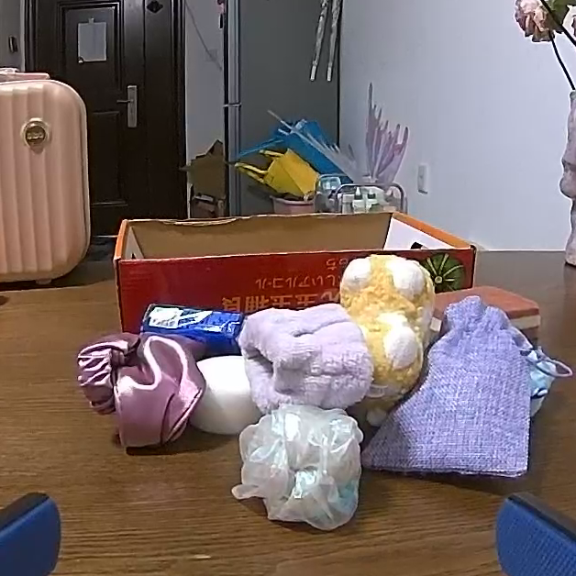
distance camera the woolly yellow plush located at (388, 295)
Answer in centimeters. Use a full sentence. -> The camera is separated from the woolly yellow plush located at (388, 295) by 41 centimeters.
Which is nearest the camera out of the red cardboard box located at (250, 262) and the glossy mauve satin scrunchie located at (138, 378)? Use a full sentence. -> Depth-wise, of the red cardboard box located at (250, 262) and the glossy mauve satin scrunchie located at (138, 378), the nearer is the glossy mauve satin scrunchie.
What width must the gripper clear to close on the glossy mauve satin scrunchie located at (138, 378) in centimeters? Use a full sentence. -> The glossy mauve satin scrunchie located at (138, 378) has a width of 7 centimeters.
